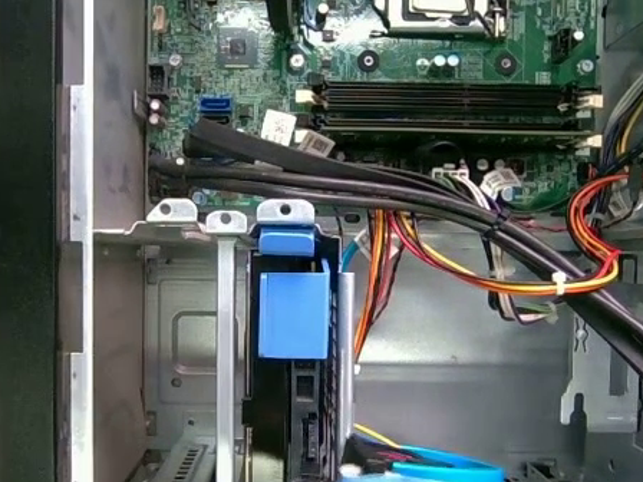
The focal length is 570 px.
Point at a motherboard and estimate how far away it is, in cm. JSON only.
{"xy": [426, 50], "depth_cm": 30.6}
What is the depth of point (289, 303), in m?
0.171
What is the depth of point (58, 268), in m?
0.158
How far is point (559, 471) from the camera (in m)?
0.326
